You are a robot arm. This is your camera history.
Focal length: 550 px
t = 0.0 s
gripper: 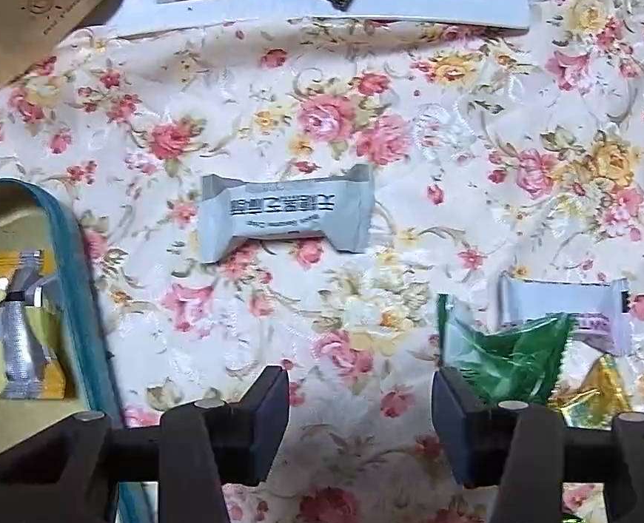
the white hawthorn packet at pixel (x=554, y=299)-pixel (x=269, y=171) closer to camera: the white hawthorn packet at pixel (x=554, y=299)
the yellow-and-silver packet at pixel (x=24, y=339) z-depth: 9.0 inches
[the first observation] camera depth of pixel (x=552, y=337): 7.5 inches
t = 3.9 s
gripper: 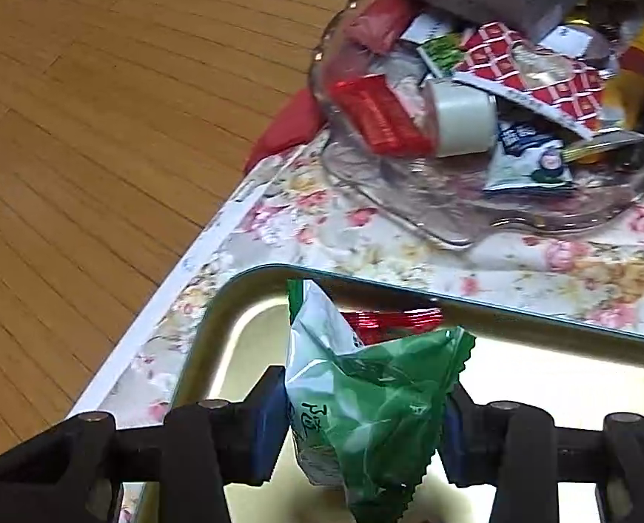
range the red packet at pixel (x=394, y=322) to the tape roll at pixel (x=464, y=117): 4.6 inches
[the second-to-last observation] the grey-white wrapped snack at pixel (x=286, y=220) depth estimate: 9.0 inches
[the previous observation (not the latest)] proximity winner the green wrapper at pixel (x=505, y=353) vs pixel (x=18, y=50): the green wrapper at pixel (x=505, y=353)
